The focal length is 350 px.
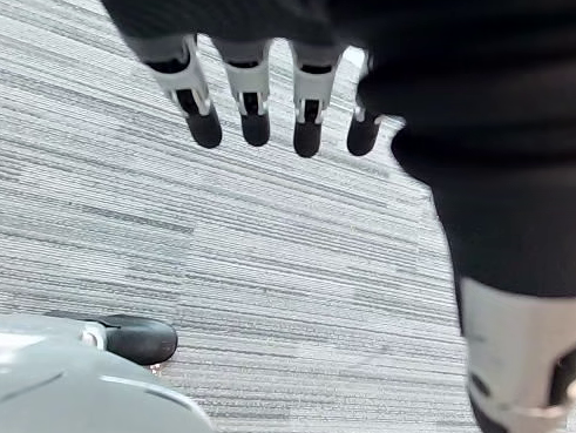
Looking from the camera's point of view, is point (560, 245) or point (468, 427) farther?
point (468, 427)

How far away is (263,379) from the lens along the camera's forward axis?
0.580 m

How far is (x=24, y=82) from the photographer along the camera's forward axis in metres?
0.544

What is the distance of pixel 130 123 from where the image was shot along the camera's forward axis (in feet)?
1.899

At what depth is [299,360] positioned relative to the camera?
0.603m

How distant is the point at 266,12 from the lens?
76 mm

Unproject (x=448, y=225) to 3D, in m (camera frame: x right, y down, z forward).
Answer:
(0.028, 0.002, 0.060)

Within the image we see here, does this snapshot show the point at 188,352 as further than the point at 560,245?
Yes

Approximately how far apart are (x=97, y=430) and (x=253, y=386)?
417 millimetres

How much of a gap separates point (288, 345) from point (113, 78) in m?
0.522

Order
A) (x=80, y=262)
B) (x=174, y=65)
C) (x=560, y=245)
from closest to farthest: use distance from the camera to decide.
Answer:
(x=560, y=245), (x=174, y=65), (x=80, y=262)

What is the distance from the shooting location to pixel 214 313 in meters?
0.570

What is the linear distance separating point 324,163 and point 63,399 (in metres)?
0.547

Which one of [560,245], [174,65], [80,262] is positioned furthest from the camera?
[80,262]

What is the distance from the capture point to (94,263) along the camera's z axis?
1.750ft

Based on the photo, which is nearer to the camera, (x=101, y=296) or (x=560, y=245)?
(x=560, y=245)

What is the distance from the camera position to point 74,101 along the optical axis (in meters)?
0.560

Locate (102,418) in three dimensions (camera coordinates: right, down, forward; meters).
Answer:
(-0.101, 0.111, 0.199)

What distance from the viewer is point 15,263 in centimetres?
50.7

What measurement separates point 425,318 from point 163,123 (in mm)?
602

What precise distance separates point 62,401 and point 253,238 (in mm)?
421

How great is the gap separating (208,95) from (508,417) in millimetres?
148

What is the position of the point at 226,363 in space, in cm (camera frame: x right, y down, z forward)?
(-9.6, 23.2, 56.6)
